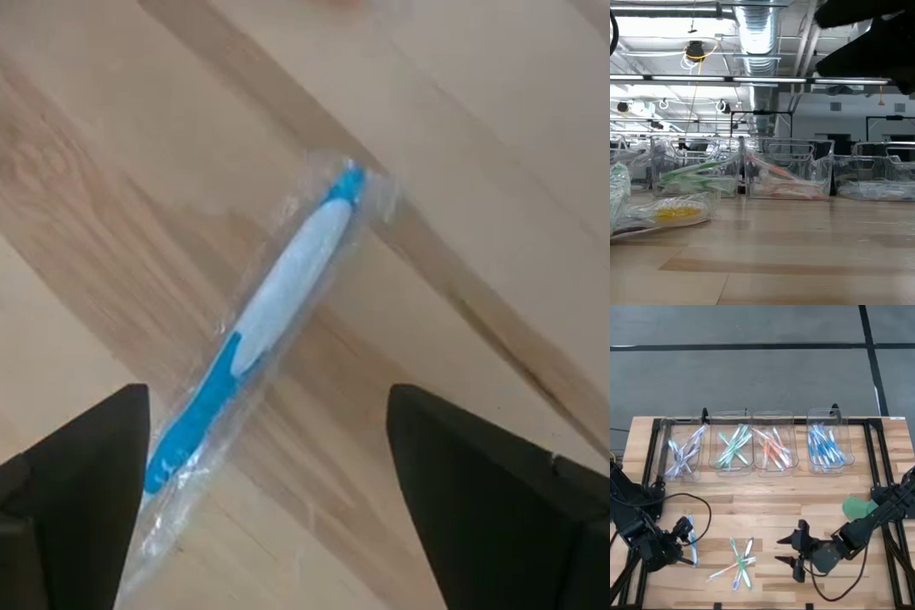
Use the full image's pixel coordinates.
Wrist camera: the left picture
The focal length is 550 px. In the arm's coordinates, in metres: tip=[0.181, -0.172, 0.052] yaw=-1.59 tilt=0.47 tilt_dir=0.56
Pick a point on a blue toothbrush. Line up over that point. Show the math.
Blue toothbrush: at (266, 332)
Where the gripper would land: (318, 381)
Error right in the picture ≈ -0.014 m
Error up in the picture ≈ 0.015 m
Picture right, in the arm's axes = (cos(yaw), sin(yaw)) = (cos(-1.59), sin(-1.59)) = (-0.019, -1.000)
Picture up, in the arm's axes = (-sin(yaw), cos(yaw)) = (1.000, -0.019)
Move = error right × picture right + error up × picture up = -0.014 × (-0.019, -1.000) + 0.015 × (1.000, -0.019) = (0.015, 0.014) m
New position = tip + move = (0.181, -0.172) + (0.015, 0.014) = (0.196, -0.158) m
Distance to move = √(0.015² + 0.014²) = 0.021 m
Lined up already (within 0.02 m)? 0.021 ≥ 0.02, so no
